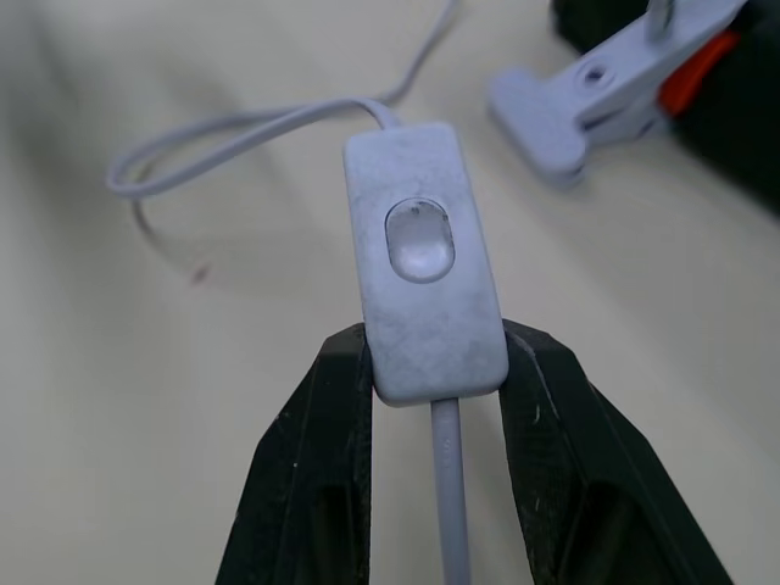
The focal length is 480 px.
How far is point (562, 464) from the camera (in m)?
0.06
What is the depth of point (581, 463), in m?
0.06
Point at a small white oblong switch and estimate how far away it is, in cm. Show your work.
Position in the image: (421, 258)
Edge pixels: (388, 246), (450, 235)
Size in the image = √((450 - 388)² + (246 - 235)²) = 63 px
Real size ≈ 1.2 cm
Depth = focal length · real size / size in the image = 480 · 1.2 / 63 = 9.1 cm
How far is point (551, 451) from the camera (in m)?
0.07
